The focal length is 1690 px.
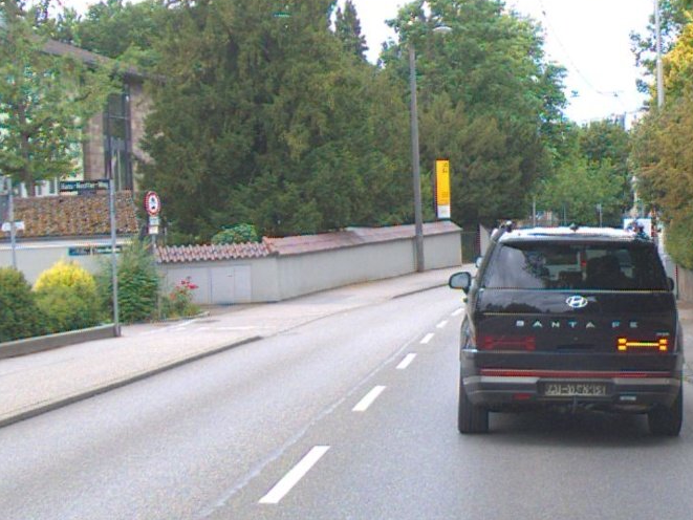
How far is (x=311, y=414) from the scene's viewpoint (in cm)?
1734

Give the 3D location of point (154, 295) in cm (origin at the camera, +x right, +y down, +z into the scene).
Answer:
(-476, 84, 4363)

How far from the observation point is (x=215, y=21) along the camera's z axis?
6092 centimetres

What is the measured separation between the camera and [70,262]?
4442 centimetres

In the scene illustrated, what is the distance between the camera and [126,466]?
13767 millimetres

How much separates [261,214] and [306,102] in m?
4.01

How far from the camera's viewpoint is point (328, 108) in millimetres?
58524

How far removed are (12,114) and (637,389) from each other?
40.6m

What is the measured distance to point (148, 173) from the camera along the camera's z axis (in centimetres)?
6178

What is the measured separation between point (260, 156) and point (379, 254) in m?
6.57

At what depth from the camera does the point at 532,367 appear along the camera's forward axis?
42.8 ft

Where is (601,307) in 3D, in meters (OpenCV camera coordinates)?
(1.98, 0.35, 13.06)

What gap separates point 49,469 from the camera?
14.3 m

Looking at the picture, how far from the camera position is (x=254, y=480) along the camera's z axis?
39.6 ft

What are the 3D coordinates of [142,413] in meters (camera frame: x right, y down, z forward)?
(-2.26, 1.64, 19.46)

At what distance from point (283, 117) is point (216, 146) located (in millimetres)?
5302

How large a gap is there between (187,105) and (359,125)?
672 centimetres
